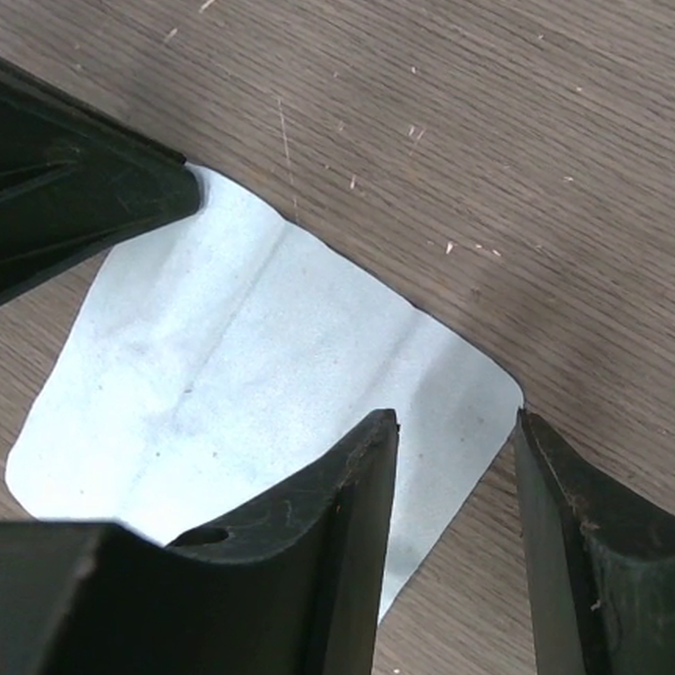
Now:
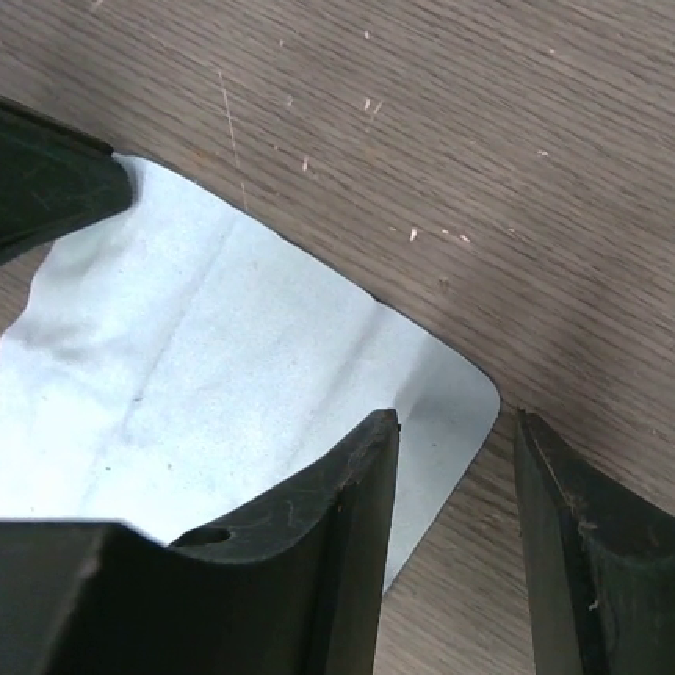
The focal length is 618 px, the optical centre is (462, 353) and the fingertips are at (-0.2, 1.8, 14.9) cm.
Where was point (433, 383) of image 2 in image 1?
[462, 382]
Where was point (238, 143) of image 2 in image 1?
[293, 162]
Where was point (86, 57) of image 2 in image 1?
[158, 82]
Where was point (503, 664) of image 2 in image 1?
[519, 647]
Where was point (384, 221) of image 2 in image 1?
[423, 235]
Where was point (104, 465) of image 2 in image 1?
[154, 452]
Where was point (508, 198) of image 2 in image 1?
[536, 217]
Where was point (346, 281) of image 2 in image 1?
[386, 288]
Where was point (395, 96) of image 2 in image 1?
[437, 124]
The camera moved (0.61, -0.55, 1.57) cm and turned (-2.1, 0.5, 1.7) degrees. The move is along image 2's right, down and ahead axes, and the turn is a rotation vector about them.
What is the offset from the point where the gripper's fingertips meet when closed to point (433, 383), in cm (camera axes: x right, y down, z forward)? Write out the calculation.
In image 1: (462, 382)
Lens distortion: small
Without the rotation = (462, 382) rotated by (2.1, -0.5, -1.7) degrees = (457, 359)
Shift in x = 457 − 433 = 24 px
Pixels from centre = 457 − 462 = -5 px
Depth = (focal length × move right − pixels from centre × move ahead) ÷ shift = (618 × 0.61 − (-5) × 1.57) ÷ 24 = (376.98 − (-7.85)) ÷ 24 = 384.83 ÷ 24 = 16.0 cm
Right of the camera = (x − centre x) × depth ÷ focal length = (433 − 462) × 16.0 ÷ 618 = -0.8 cm
Down from the camera = (y − centre y) × depth ÷ focal length = (383 − 353) × 16.0 ÷ 618 = 0.8 cm
Offset = (right, down, depth) − fingertips = (-0.8, 0.8, 16.0) − (-0.2, 1.8, 14.9) = (-0.6, -1.0, 1.1) cm
Between the fingers? maybe
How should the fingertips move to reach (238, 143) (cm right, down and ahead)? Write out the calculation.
In image 1: (293, 162)
Lens distortion: small
Without the rotation = (293, 162) rotated by (2.1, -0.5, -1.7) degrees = (279, 142)
Shift in x = 279 − 238 = 41 px
Pixels from centre = 279 − 462 = -183 px
Depth = (focal length × move right − pixels from centre × move ahead) ÷ shift = (618 × 0.61 − (-183) × 1.57) ÷ 41 = (376.98 − (-287.31)) ÷ 41 = 664.29 ÷ 41 = 16.2 cm
Right of the camera = (x − centre x) × depth ÷ focal length = (238 − 462) × 16.2 ÷ 618 = -5.9 cm
Down from the camera = (y − centre y) × depth ÷ focal length = (143 − 353) × 16.2 ÷ 618 = -5.5 cm
Offset = (right, down, depth) − fingertips = (-5.9, -5.5, 16.2) − (-0.2, 1.8, 14.9) = (-5.7, -7.3, 1.3) cm
Between the fingers? no
